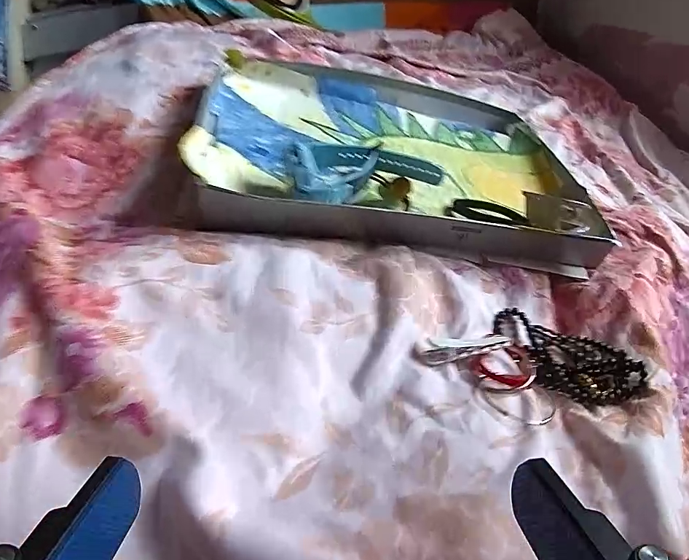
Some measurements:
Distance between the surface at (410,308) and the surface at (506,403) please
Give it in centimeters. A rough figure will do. Roughly 8cm
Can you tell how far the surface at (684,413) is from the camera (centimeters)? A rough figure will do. Roughly 23cm
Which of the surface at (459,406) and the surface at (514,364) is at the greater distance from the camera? The surface at (514,364)
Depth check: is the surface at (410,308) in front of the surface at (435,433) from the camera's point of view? No
